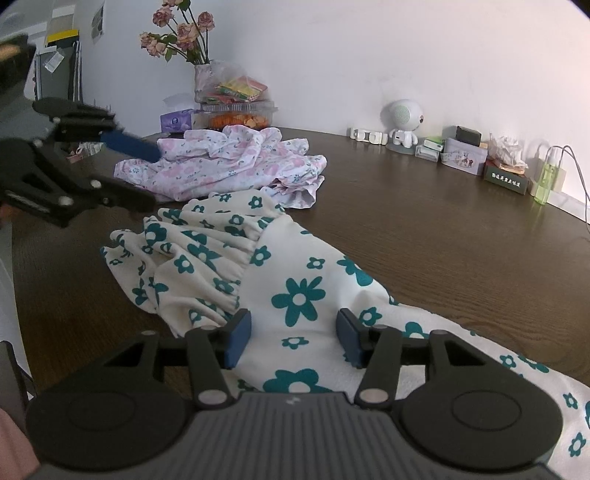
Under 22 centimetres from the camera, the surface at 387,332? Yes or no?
Yes.
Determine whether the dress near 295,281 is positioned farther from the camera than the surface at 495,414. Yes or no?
Yes.
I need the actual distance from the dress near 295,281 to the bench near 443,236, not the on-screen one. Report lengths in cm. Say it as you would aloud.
Twenty-one centimetres.
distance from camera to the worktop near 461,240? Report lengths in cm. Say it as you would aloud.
Twenty-seven centimetres.
